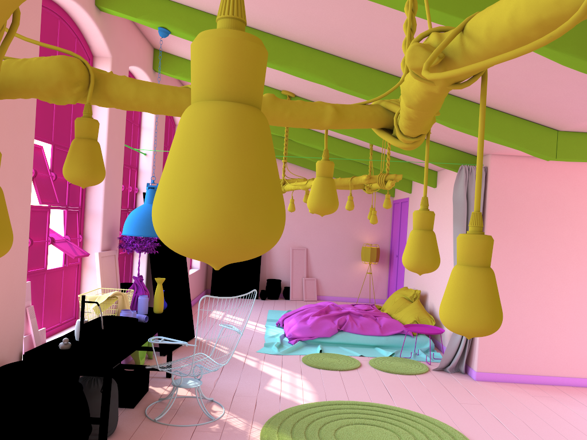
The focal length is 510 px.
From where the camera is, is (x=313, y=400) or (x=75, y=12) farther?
(x=313, y=400)

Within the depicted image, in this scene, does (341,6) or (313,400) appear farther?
(313,400)

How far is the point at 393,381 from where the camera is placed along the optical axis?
20.7 feet

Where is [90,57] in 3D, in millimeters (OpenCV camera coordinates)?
(-2103, -1749, 5261)

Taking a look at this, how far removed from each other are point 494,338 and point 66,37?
5.99 meters

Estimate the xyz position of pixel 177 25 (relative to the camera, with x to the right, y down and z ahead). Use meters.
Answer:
(-1.10, -1.90, 4.82)

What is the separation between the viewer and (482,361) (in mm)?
6569

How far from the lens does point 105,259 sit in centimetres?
537

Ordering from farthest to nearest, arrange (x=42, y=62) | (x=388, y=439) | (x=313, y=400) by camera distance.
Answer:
(x=313, y=400), (x=388, y=439), (x=42, y=62)

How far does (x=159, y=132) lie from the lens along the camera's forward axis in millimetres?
7343

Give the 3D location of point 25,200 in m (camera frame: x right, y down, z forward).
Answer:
(-1.98, -0.19, 3.76)

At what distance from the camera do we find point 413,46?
30.8 inches

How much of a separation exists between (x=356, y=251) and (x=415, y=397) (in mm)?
6951

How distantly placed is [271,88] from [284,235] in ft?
20.0

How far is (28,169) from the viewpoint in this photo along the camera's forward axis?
12.4ft

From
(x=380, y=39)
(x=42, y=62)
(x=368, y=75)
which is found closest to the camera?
(x=42, y=62)

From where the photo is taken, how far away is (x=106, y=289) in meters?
5.36

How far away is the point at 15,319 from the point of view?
12.2 feet

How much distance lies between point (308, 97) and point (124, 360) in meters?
4.09

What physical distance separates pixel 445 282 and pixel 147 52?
18.1 feet

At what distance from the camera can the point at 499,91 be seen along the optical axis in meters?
4.40

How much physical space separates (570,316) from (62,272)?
6.09 meters

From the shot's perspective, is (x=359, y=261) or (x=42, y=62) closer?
(x=42, y=62)
